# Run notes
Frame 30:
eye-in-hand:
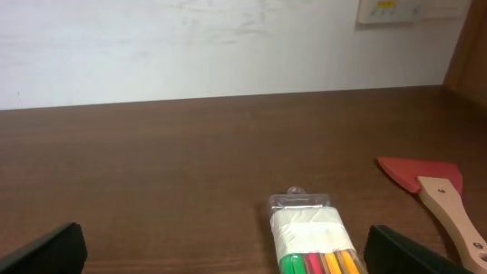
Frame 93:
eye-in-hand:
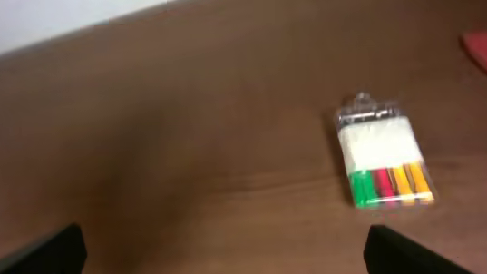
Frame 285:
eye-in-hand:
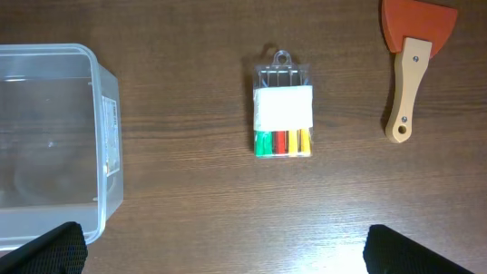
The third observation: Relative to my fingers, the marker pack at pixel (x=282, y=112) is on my right.
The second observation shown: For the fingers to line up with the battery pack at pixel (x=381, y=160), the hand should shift fifteen centimetres right.
